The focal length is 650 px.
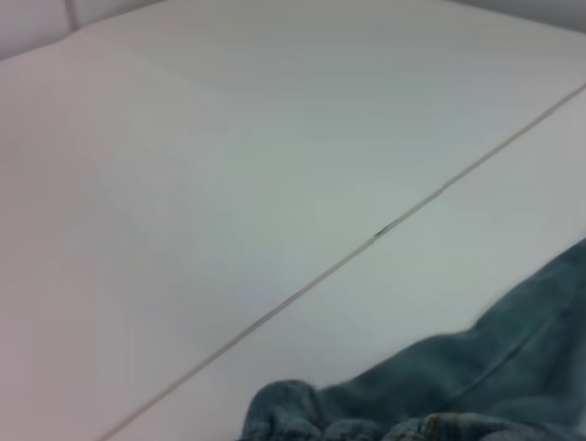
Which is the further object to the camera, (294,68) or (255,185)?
(294,68)

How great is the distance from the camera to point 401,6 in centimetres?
91.5

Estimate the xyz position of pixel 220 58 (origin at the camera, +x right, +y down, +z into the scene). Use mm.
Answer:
(-89, -197, 803)

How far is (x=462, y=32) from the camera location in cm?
82.6

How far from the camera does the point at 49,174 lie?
23.72 inches

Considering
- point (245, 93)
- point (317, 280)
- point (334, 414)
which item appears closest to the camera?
point (334, 414)

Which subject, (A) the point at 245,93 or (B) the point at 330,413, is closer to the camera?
(B) the point at 330,413

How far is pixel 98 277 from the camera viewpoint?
0.48m

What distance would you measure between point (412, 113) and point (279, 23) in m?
0.31

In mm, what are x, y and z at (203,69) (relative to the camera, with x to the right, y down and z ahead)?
(-106, -178, 778)

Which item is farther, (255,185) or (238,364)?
(255,185)

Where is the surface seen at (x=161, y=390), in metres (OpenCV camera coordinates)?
(-0.079, 0.102, 0.394)

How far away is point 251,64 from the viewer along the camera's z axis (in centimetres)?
77.9

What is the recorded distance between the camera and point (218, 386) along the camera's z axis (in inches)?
15.46

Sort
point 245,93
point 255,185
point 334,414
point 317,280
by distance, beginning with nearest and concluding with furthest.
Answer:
point 334,414 < point 317,280 < point 255,185 < point 245,93

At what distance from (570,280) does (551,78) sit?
33.4cm

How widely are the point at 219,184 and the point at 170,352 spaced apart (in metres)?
0.20

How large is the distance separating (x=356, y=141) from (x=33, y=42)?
46.9 centimetres

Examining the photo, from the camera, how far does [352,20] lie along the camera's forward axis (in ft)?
2.89

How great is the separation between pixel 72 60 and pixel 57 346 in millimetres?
493

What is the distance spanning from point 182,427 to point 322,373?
0.09 metres

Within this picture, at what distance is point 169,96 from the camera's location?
0.72 metres

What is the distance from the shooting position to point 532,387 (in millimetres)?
374
